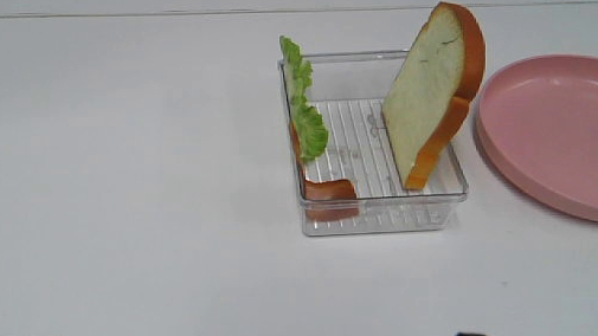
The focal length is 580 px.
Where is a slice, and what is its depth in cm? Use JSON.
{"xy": [425, 110], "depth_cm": 48.9}
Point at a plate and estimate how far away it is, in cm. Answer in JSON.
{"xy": [557, 116], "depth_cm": 57.9}
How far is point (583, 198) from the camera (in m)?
0.512
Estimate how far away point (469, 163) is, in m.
0.547
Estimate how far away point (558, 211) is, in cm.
51.2
